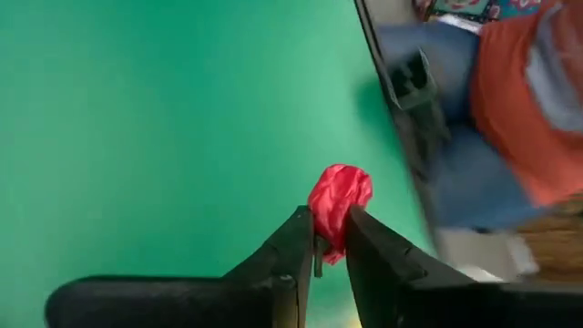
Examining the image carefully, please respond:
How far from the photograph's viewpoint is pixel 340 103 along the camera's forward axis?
0.285 metres

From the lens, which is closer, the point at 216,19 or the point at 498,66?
the point at 216,19

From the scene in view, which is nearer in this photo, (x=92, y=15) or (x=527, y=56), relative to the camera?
(x=92, y=15)

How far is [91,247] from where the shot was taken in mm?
166

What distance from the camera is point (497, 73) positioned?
56.6 centimetres

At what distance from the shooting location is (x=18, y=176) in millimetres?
159

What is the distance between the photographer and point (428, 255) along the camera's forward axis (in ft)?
0.221

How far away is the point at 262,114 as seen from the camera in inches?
9.49

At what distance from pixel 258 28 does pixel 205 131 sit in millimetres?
112

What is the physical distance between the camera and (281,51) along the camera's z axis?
26.7 cm

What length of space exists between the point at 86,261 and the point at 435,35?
660mm

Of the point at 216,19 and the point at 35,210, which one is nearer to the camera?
the point at 35,210

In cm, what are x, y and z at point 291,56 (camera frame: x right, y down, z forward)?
(-0.2, -10.2, 27.1)

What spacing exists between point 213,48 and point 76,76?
9.7 cm

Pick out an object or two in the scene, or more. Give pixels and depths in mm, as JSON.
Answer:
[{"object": "red chilli", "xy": [339, 200], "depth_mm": 101}]

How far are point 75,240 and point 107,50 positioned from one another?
124mm

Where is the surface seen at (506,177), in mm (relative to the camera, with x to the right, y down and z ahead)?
(434, 21, 595)

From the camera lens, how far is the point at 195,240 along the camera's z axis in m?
0.193
